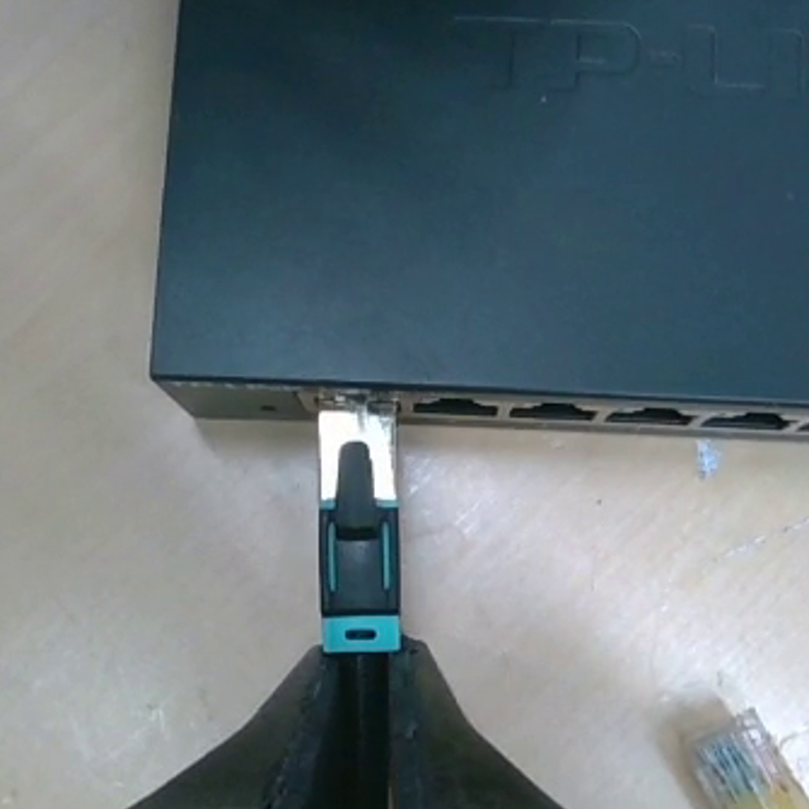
What lateral direction should the gripper take to retreat from the small flat black box at [665, 187]?
Left
Centring the yellow plug horizontally in the frame: does it need to travel right or left?
Left
Image-space vertical direction needed to move the small flat black box at [665, 187] onto the yellow plug: up or down?
Down
